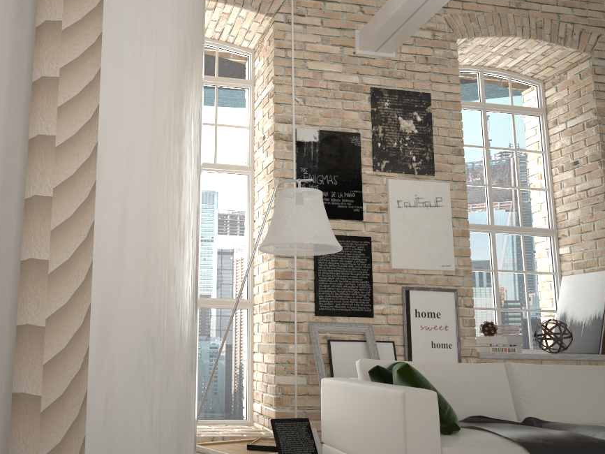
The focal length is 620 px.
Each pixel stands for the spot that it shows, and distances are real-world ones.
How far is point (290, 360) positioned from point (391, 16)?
9.46 feet

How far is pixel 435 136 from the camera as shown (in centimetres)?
588

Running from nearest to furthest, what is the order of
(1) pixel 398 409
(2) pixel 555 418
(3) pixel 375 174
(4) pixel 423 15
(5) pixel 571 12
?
(1) pixel 398 409
(2) pixel 555 418
(4) pixel 423 15
(3) pixel 375 174
(5) pixel 571 12

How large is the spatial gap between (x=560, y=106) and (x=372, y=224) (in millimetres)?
2800

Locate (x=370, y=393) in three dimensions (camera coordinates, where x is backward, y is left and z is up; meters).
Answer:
(-3.35, -0.34, -0.87)

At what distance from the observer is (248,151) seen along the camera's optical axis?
5.99 metres

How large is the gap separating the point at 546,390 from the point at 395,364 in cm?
101

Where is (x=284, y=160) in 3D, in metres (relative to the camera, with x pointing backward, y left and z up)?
(-5.35, 0.16, 0.57)

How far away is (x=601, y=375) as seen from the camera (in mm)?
4381

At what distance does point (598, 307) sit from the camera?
20.3 feet

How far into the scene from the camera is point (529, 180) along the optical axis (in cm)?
698

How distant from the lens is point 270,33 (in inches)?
221

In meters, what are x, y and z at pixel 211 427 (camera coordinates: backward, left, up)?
(-5.26, 0.77, -1.70)

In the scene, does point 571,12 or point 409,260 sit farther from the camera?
point 571,12

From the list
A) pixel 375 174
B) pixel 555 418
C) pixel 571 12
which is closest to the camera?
pixel 555 418

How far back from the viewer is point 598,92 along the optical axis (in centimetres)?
656

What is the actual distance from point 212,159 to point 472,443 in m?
3.59

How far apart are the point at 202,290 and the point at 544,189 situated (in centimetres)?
381

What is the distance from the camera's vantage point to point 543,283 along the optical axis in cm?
680

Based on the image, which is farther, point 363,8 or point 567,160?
point 567,160

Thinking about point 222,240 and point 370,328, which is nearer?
point 370,328

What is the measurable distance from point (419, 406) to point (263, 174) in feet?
9.89

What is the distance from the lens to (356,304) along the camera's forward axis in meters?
5.30
